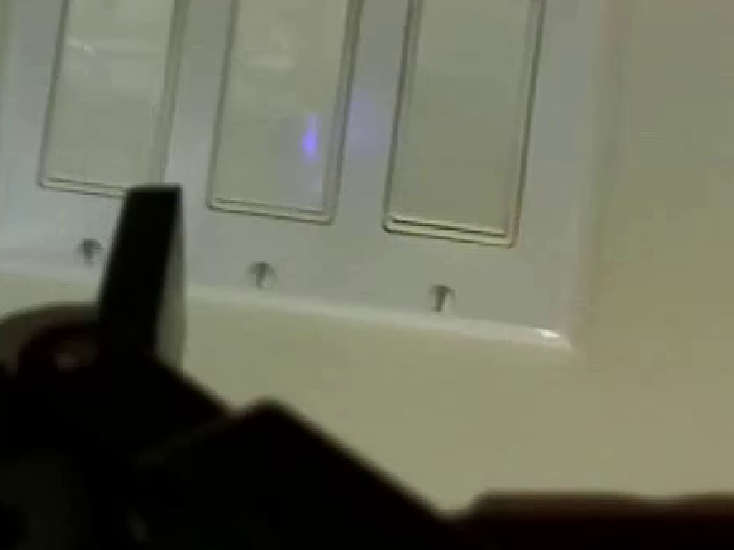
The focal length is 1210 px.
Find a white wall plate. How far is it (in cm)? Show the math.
Pixel: (324, 42)
Endpoints: (5, 47), (597, 119)
Span in the image = √((597 − 5)² + (119 − 47)²) = 596 px
Real span ≈ 15.9 cm
Distance = focal length × real span / span in the image = 1210 × 15.9 / 596 = 32.3 cm
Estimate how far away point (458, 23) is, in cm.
31.7
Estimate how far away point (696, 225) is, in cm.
31.2
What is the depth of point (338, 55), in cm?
32.0
